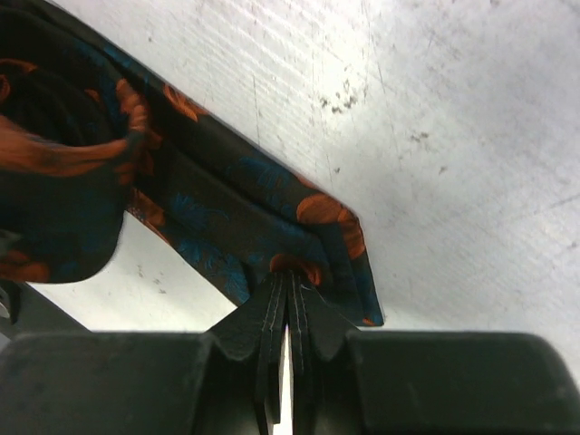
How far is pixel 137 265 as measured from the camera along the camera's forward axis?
0.202 metres

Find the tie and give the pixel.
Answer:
(54, 181)

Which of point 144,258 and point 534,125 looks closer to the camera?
point 534,125

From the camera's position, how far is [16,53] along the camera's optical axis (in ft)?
0.440

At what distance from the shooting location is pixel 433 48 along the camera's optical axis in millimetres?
92

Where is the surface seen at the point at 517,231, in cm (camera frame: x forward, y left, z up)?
(10.9, -7.1, -0.5)

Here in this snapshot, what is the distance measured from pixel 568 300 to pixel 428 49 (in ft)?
0.303

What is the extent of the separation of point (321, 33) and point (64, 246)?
4.08 inches

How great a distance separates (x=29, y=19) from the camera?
12.7 cm

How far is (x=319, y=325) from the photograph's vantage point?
0.082 m

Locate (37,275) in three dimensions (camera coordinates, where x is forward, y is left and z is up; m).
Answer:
(0.117, 0.083, -0.020)

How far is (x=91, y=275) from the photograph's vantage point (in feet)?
0.436

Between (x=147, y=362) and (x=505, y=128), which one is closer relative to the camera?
(x=147, y=362)

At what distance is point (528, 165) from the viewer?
0.322ft

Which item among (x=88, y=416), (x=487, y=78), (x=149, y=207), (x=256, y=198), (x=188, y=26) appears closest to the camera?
(x=88, y=416)

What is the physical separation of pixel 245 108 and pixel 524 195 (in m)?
0.091

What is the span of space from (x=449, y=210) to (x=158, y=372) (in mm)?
106

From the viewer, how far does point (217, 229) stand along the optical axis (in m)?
0.146
